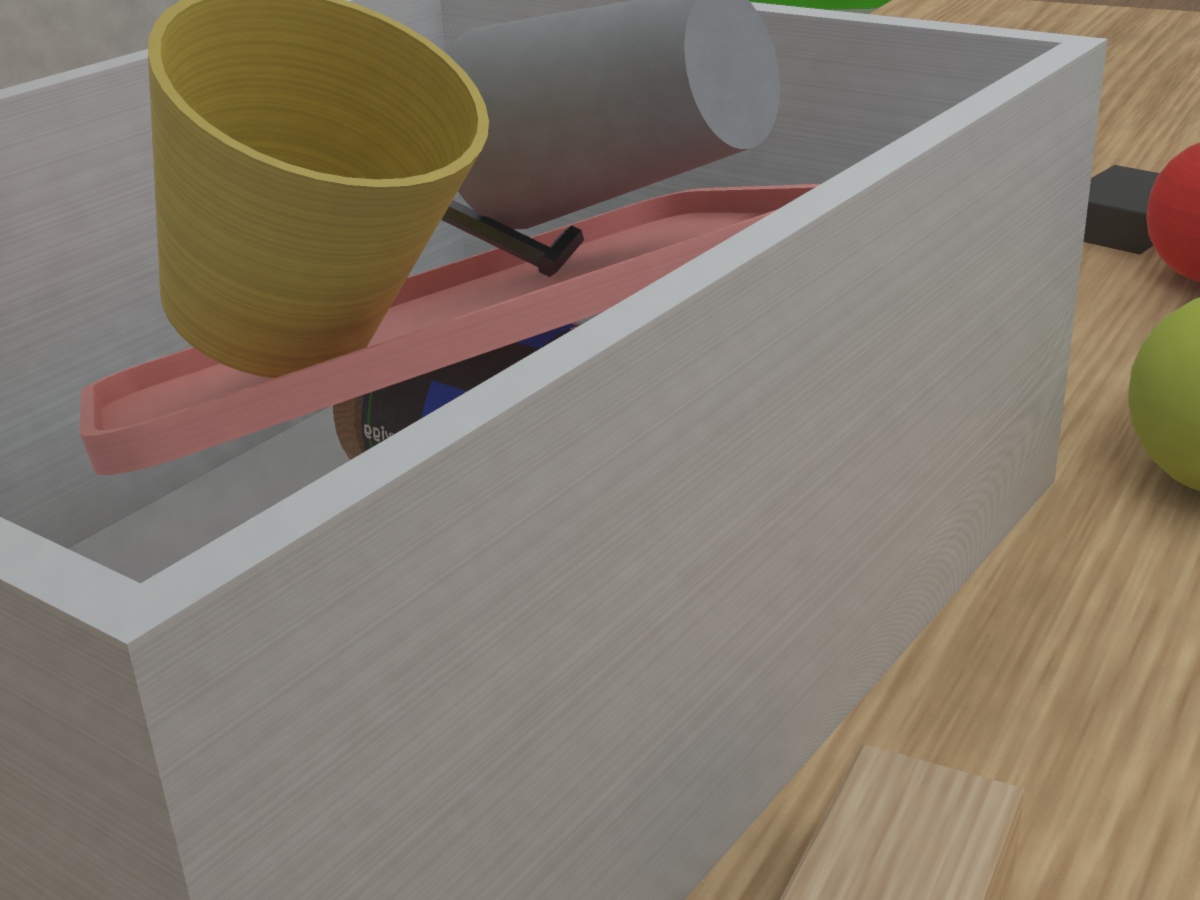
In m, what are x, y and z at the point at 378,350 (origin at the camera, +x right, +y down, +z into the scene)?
(-0.059, -0.027, 0.392)

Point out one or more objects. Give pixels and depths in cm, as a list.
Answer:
- cup [613,101]: 43.8 cm
- tray [412,313]: 50.0 cm

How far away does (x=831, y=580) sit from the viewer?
41.4cm

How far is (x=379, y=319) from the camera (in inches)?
16.49

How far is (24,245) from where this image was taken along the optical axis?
0.505 metres

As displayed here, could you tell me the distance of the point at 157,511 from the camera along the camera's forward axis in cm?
57.4

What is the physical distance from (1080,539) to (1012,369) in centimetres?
7.9

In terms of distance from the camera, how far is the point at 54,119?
1.648 ft

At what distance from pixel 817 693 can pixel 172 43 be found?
0.830 feet

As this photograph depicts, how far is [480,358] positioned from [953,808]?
0.742 ft

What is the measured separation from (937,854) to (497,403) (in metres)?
0.170

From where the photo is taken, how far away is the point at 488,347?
1.317ft

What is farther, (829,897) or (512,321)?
(512,321)

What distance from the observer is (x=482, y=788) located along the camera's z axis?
11.62 inches

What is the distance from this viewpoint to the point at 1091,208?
2.543 feet

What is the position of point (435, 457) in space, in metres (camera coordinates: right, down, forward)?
(-0.029, 0.001, 0.256)

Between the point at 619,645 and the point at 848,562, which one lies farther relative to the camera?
the point at 848,562

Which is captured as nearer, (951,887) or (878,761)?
(951,887)
